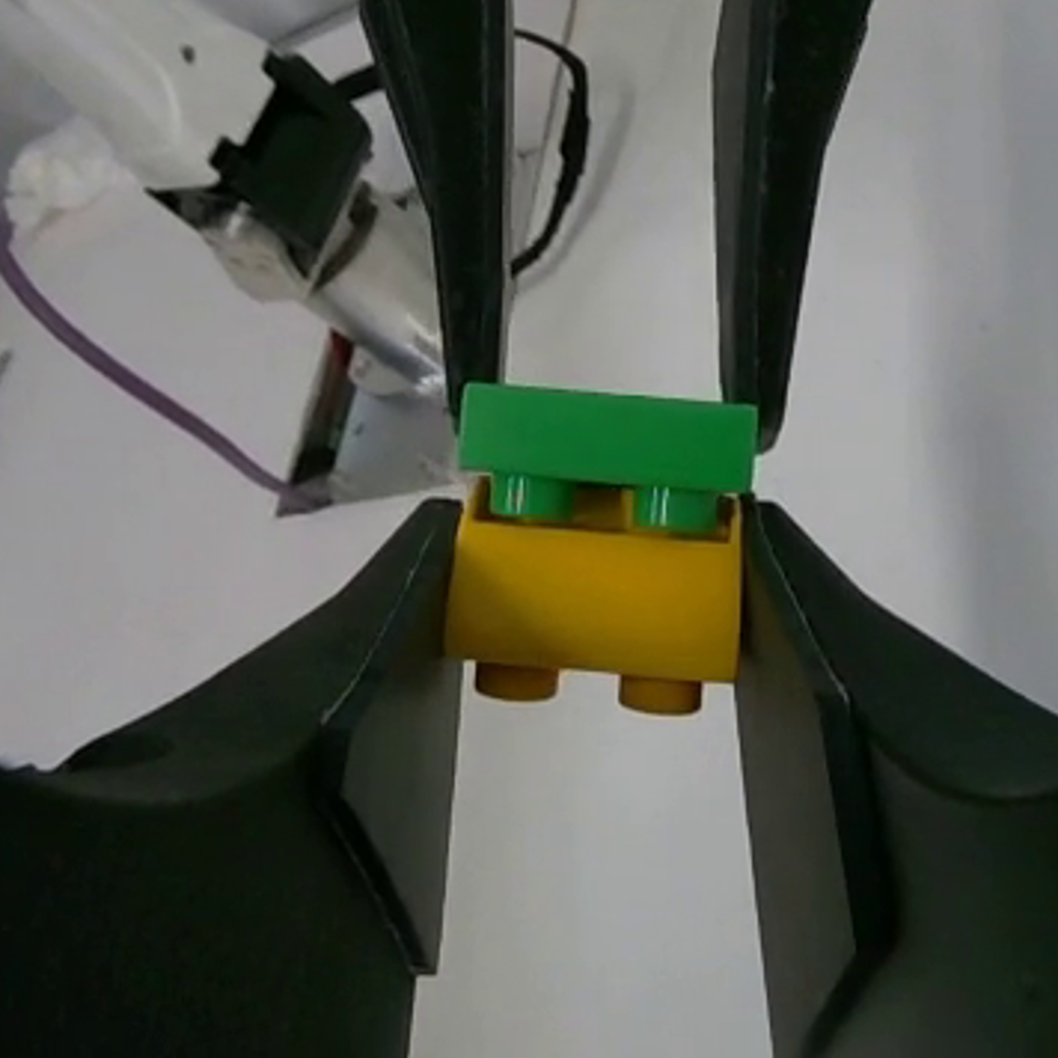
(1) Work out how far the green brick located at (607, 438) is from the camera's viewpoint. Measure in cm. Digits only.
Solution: 12.5
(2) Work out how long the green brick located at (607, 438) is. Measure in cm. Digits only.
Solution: 3.2
